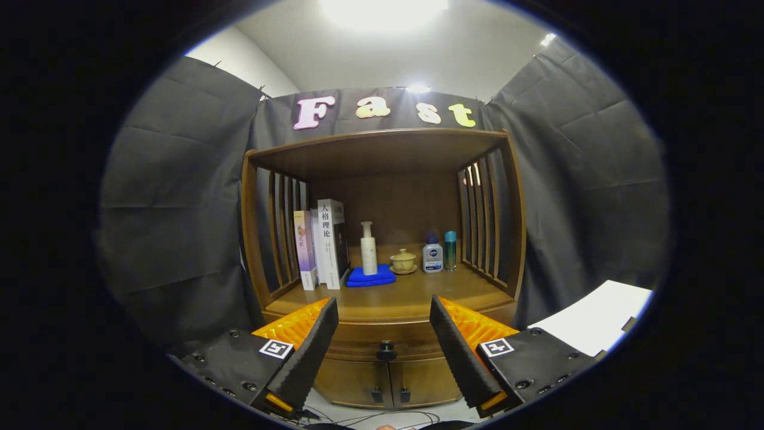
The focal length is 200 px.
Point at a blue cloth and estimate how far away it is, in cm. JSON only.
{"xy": [383, 278], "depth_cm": 50.0}
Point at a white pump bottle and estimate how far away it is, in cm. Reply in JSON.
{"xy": [367, 240], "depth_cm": 55.6}
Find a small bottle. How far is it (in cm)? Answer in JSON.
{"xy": [449, 251], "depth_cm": 55.9}
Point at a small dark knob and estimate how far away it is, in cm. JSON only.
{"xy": [385, 354], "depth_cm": 26.3}
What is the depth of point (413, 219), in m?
0.65
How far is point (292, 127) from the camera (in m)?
1.07
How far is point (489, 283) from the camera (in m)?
0.42
